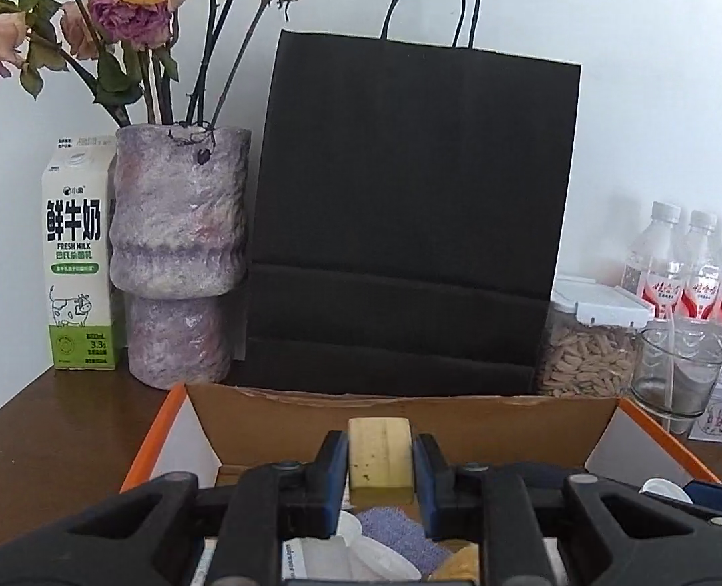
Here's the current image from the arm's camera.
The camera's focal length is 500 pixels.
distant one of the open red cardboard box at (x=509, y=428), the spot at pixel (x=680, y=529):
the open red cardboard box at (x=509, y=428)
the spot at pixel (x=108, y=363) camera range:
46.6 centimetres
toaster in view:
no
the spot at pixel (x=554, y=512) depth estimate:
8.8 centimetres
